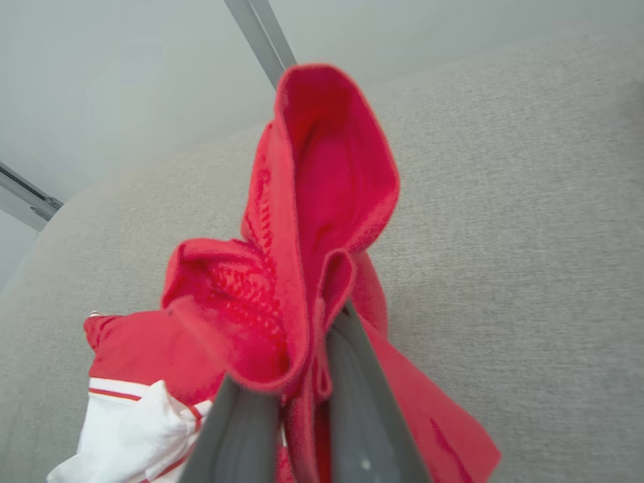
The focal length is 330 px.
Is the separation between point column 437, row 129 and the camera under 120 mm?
no

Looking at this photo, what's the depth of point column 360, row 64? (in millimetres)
approximately 695 mm

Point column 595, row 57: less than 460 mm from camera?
yes

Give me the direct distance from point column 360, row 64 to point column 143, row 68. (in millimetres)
approximately 499 mm

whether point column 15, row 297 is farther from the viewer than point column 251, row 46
no

